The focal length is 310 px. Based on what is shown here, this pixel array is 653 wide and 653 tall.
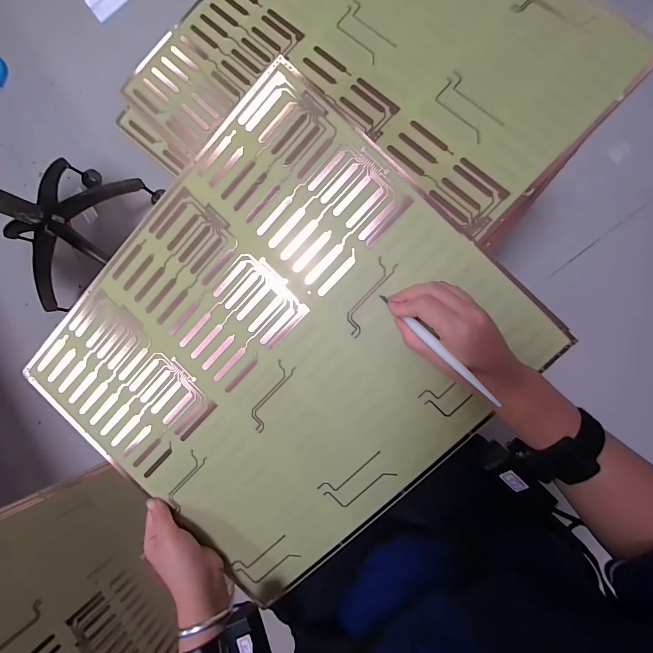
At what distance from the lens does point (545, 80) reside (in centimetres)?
32.9

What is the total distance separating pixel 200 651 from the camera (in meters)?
0.319

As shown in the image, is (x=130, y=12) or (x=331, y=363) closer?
(x=331, y=363)

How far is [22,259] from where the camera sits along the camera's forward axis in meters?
1.016

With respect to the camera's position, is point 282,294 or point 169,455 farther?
point 169,455

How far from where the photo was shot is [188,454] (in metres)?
0.383

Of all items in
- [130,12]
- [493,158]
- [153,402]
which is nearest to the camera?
[493,158]

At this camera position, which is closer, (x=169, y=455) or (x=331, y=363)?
(x=331, y=363)

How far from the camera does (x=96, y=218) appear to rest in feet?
2.726

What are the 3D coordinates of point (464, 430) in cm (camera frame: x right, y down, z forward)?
(15.0, 11.3, 33.7)

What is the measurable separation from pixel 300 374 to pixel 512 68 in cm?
40.8

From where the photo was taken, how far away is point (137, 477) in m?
0.392

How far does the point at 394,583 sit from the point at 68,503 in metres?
0.728

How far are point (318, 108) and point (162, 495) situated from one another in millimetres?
491

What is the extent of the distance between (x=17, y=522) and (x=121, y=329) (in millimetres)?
553

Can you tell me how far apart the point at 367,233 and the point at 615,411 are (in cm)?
53.5

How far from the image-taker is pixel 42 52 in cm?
120.6

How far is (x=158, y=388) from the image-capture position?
37.7cm

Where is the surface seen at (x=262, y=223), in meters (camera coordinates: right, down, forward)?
(-0.071, -0.114, 0.345)

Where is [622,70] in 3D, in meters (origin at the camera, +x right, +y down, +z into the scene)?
(0.293, -0.253, 0.307)

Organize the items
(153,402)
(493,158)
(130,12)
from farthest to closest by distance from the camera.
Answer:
(130,12)
(153,402)
(493,158)

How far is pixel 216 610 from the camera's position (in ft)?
1.141

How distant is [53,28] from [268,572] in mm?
2160
